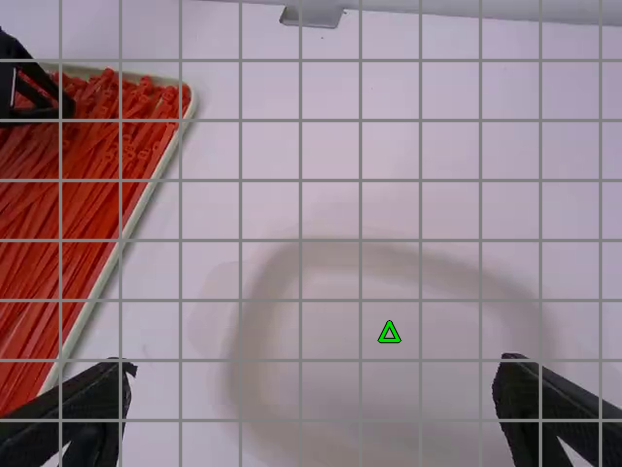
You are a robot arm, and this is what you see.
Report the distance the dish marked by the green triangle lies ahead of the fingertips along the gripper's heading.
About 133 millimetres.
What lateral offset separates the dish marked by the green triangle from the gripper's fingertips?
50 millimetres right.
